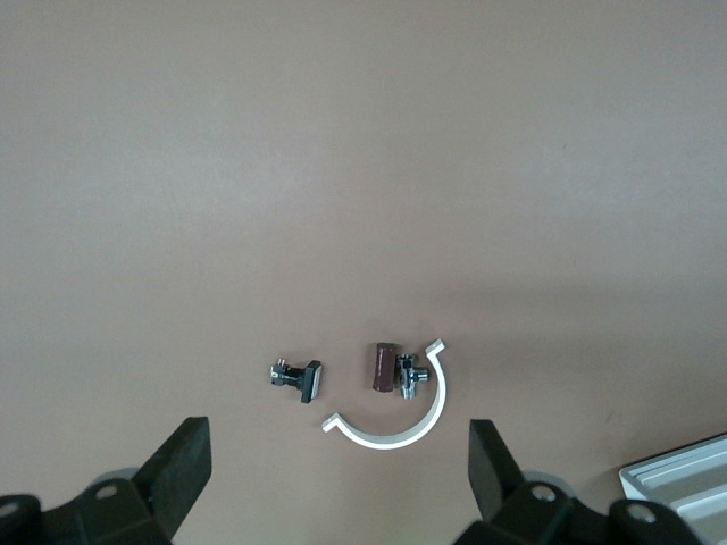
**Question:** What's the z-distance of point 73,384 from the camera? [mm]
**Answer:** About 596 millimetres from the camera.

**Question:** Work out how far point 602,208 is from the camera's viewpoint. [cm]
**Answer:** Looks like 58.7 centimetres.

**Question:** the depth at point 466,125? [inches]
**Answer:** Around 22.4 inches.

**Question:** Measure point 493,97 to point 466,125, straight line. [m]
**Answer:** About 0.050 metres apart.

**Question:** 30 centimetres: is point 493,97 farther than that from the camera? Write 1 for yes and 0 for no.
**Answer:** 1

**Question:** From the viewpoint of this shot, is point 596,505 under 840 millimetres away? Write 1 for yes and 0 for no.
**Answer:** 1

